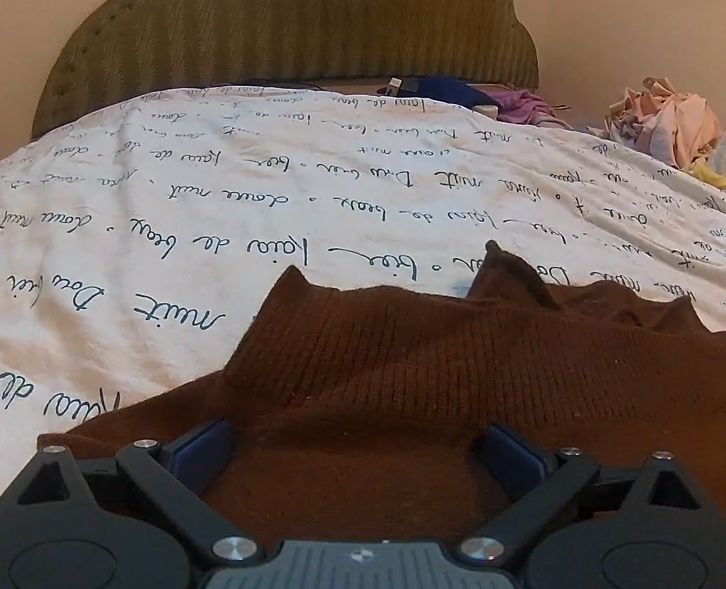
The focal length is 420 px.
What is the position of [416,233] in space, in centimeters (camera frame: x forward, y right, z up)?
(26.7, 3.4, 3.9)

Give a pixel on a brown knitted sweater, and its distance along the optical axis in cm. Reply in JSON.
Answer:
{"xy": [421, 367], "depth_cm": 15.6}

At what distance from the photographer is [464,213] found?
0.30m

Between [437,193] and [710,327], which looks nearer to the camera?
[710,327]

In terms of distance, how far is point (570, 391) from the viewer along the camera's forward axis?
0.15 meters

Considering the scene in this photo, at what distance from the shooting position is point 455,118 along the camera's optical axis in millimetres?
474

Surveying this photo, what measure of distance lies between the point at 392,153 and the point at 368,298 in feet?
0.80

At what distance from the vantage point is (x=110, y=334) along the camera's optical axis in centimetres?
16.1

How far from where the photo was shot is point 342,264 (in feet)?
0.75

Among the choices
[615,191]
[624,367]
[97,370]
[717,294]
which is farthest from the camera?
[615,191]

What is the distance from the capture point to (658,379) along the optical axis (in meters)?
0.16

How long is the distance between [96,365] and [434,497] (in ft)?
0.46

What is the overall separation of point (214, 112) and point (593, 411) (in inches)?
18.54

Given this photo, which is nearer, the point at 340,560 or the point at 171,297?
the point at 340,560

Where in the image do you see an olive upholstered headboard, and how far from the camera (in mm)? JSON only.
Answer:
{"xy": [296, 22], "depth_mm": 933}

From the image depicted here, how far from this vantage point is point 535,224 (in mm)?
306

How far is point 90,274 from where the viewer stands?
0.620 feet

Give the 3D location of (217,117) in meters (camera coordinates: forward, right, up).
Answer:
(0.422, -0.160, 0.201)

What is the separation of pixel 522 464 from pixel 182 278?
17.7 cm
